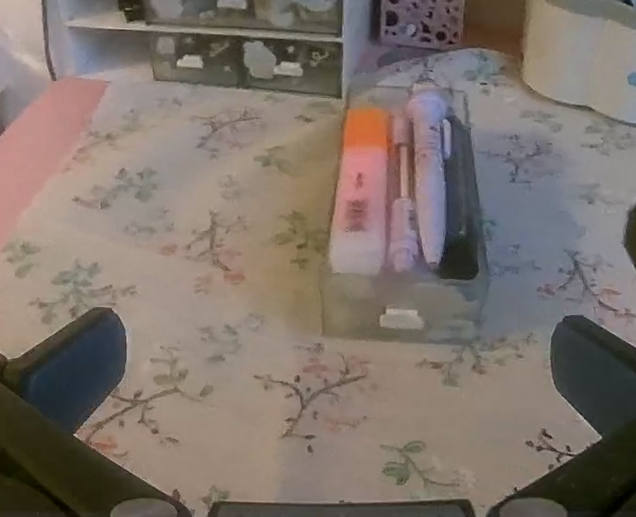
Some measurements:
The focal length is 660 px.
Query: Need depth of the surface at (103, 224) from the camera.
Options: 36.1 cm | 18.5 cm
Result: 36.1 cm
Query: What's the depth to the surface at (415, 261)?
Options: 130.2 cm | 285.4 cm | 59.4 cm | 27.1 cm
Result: 27.1 cm
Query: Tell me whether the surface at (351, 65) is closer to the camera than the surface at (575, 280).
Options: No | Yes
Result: No
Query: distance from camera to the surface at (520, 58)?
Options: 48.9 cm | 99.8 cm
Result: 48.9 cm
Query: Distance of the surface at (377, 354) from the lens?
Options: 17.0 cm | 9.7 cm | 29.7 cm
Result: 29.7 cm
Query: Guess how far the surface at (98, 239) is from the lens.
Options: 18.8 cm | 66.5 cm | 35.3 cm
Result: 35.3 cm
